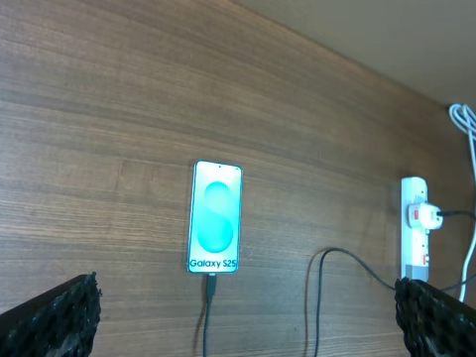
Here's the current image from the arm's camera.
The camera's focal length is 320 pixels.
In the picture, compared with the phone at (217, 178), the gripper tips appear lower.
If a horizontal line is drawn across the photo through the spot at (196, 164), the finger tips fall below it.
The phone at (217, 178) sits 13.7 inches from the gripper's fingertips.
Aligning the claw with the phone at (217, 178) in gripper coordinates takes 2.0 inches to the left and 4.7 inches down.
